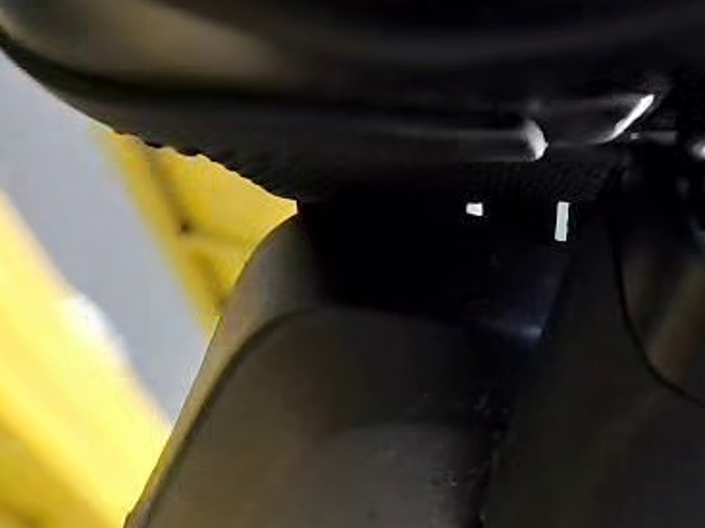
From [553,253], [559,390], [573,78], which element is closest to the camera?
[573,78]

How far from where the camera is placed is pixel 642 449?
0.074m

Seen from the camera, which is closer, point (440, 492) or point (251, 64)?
point (251, 64)

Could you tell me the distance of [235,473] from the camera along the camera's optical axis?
156mm

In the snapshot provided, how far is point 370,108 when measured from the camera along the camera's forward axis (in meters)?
0.070

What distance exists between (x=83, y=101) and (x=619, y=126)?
6.3 cm

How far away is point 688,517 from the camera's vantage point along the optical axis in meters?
0.075

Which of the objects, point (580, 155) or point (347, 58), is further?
point (580, 155)

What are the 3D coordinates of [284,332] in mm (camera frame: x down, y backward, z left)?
(16, -139, 15)

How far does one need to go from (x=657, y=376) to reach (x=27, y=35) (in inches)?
3.24

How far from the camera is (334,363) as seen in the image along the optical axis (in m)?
0.137

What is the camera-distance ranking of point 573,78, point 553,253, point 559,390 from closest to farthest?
point 573,78
point 559,390
point 553,253

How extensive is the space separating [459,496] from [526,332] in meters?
0.048

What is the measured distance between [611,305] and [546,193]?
0.126 feet

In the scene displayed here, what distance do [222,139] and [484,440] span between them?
3.48 inches

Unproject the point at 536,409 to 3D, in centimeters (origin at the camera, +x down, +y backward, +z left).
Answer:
(2.3, -8.9, -2.9)

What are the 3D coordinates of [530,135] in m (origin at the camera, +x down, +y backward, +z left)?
(-0.015, -0.068, -0.021)

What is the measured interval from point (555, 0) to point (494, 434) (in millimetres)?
99

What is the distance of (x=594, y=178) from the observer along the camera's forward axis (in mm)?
97

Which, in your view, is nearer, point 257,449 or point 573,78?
point 573,78

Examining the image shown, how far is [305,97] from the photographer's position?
70 mm

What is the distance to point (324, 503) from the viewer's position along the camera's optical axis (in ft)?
0.493

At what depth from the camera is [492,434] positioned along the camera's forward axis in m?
0.129
